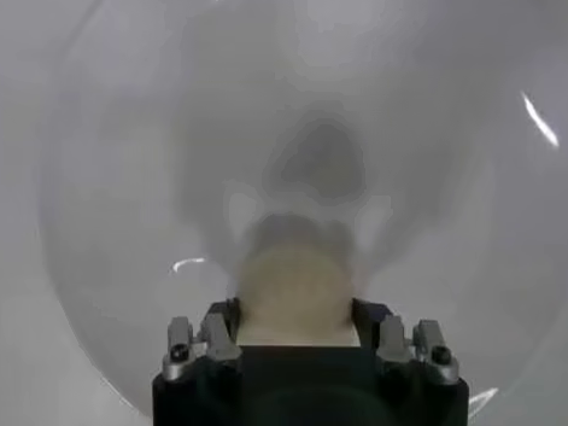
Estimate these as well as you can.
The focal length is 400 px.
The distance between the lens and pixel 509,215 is 0.25 m.
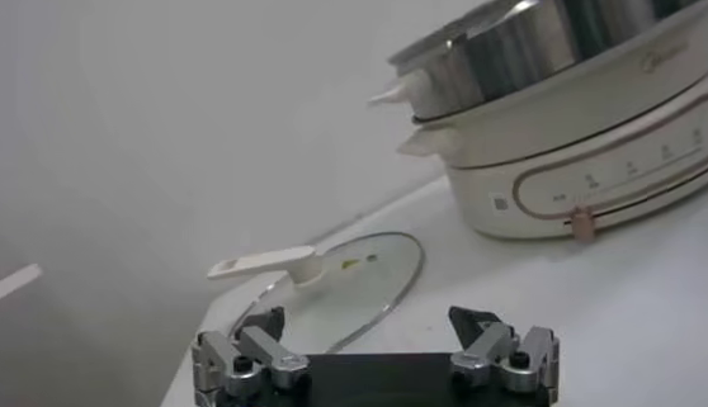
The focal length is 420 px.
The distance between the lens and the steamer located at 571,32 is 0.31 m.
